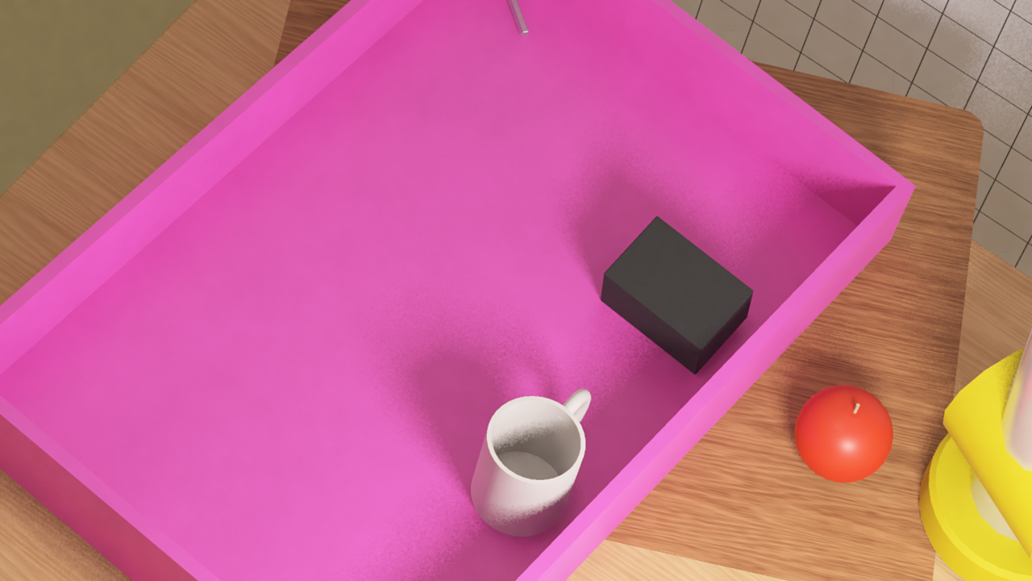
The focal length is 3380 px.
From the image, the width of the box is estimated at 0.1 meters.
The z-distance from the camera to the mug is 2.4 meters.
The object referred to as the mug is roughly 0.1 meters long.
